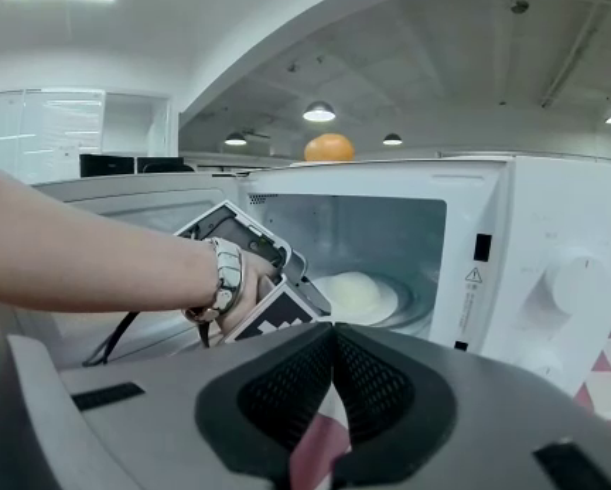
Q: Measure how much further back the surface at (x=333, y=98) is relative to the surface at (x=200, y=67). [mm]
A: approximately 1799 mm
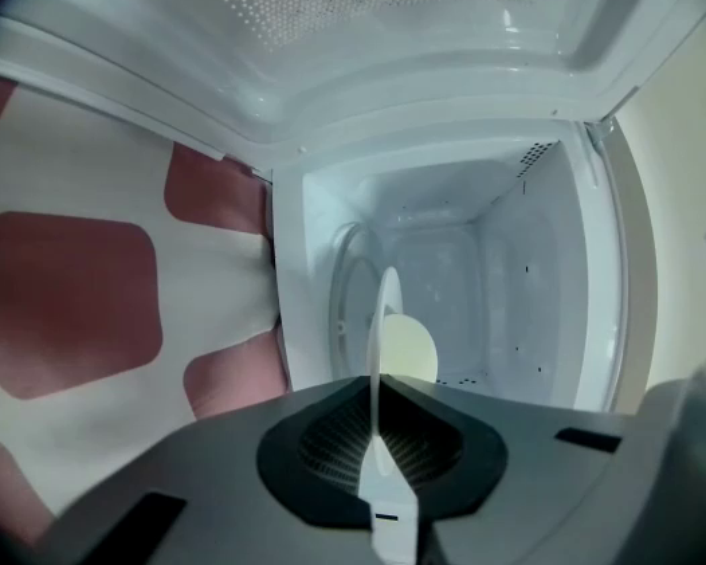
Q: Measure how much further back the surface at (x=482, y=191) is relative to the surface at (x=424, y=146). [mm]
A: approximately 91 mm
